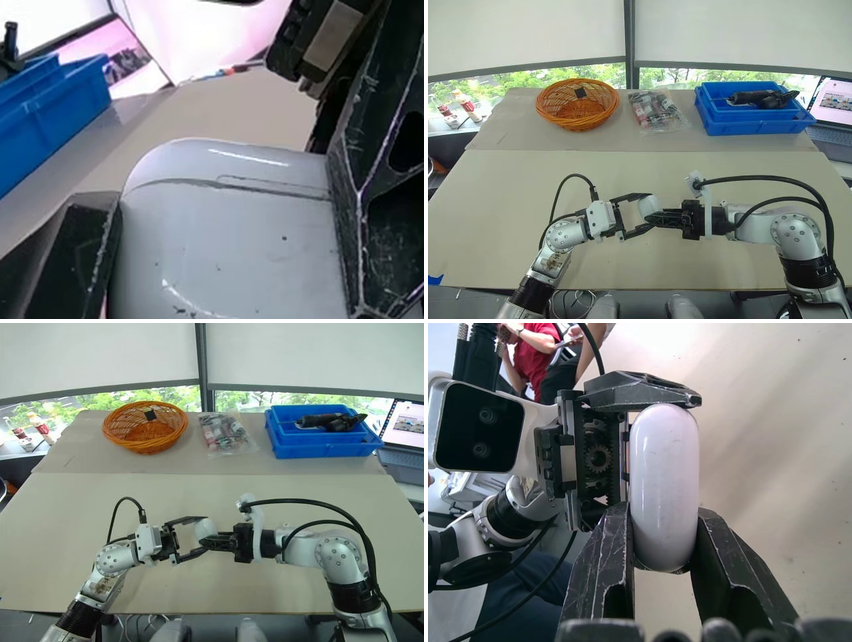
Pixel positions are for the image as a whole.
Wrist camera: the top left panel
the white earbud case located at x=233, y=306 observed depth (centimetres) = 7.4
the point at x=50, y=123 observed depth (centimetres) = 60.0
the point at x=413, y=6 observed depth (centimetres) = 9.7
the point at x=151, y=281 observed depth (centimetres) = 7.6
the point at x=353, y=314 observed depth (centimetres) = 7.4
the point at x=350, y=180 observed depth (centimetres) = 8.1
